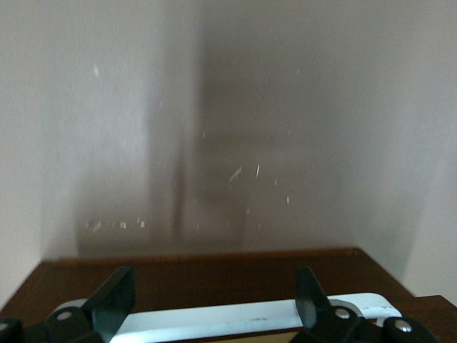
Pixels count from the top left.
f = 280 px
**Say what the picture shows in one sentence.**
A robot gripper's two dark fingers are at a long white bar in front of a brown surface and a scuffed grey backdrop.

**How far are the fingers' ends from the spot @ x=250, y=317?**
0.032 m.

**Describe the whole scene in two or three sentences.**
A plain grey, slightly shiny backdrop with small pale marks and blurry dark patches fills most of the view. Below it is a dark brown surface, with a long white bar lying across the front. Two black gripper fingers with visible screws reach in from the bottom edge.

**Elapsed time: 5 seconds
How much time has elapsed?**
5 seconds

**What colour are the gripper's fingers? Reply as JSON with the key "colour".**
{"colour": "black"}

